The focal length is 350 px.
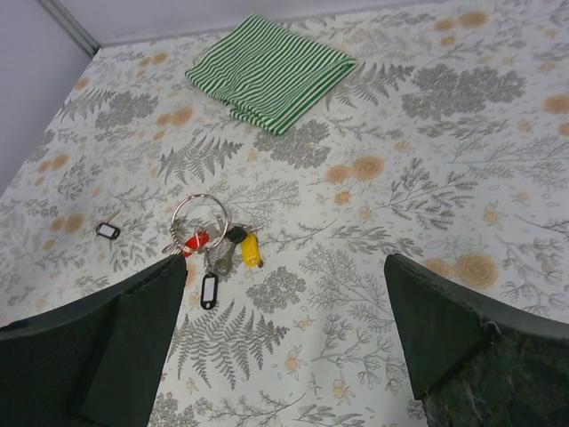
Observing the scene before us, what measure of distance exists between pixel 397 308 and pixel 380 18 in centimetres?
60.9

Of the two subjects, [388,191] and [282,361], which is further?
[388,191]

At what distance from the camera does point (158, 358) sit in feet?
0.387

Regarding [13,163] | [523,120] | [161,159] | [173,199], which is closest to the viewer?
[523,120]

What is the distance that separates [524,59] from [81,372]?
1.942 ft

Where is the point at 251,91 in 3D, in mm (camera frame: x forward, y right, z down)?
(582, -61, -212)

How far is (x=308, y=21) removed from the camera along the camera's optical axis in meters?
0.652

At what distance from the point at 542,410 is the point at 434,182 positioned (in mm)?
395

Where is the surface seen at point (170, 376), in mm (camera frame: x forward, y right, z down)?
(414, -141, 191)

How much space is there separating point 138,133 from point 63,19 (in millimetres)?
449

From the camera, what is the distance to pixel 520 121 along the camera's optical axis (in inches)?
16.80

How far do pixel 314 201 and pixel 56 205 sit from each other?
1.601 feet

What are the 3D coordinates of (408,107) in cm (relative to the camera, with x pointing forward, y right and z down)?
(48.9, 17.1, -15.6)

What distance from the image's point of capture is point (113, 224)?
563 millimetres

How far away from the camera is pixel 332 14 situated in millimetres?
640

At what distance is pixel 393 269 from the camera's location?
0.465ft

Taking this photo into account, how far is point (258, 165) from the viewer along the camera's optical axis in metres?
0.525

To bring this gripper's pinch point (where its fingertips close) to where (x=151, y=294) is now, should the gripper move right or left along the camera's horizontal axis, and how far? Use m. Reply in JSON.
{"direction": "left", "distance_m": 0.043}

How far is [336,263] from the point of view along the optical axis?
1.363 feet

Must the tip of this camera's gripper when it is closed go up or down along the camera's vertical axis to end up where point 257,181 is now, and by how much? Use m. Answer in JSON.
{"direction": "up", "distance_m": 0.071}

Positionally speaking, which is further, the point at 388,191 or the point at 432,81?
the point at 432,81

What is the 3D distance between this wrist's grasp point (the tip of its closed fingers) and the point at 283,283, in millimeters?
282

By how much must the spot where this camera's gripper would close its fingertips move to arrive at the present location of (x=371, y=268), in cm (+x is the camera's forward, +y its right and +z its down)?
(25.1, 9.7, 4.0)

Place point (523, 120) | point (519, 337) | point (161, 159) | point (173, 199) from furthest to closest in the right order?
1. point (161, 159)
2. point (173, 199)
3. point (523, 120)
4. point (519, 337)

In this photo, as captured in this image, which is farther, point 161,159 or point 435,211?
point 161,159

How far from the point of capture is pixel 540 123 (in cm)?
41.7
